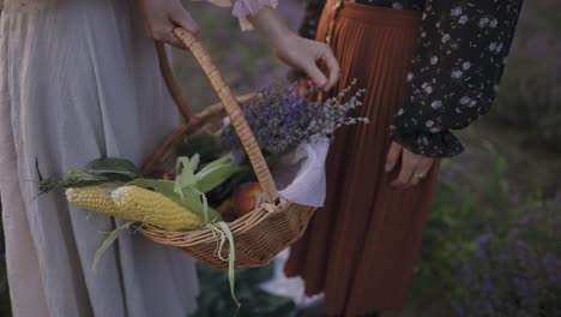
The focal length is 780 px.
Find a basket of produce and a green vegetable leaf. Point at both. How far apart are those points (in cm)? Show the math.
Basket of produce: at (219, 172), depth ≈ 157.9 cm
Green vegetable leaf: at (178, 198), depth ≈ 144.1 cm
Gap across the image ≈ 8.1 cm
Depth gap = 157.9 - 144.1 = 13.8 cm
Straight-line distance = √(gap across the image² + depth gap²) = √(8.1² + 13.8²) = 16.0 cm
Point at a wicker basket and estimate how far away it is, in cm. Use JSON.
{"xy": [257, 222], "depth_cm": 135.9}
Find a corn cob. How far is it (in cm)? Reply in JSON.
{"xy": [154, 209], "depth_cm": 136.2}
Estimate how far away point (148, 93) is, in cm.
159.1
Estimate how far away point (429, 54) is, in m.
1.430
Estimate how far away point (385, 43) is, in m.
1.540
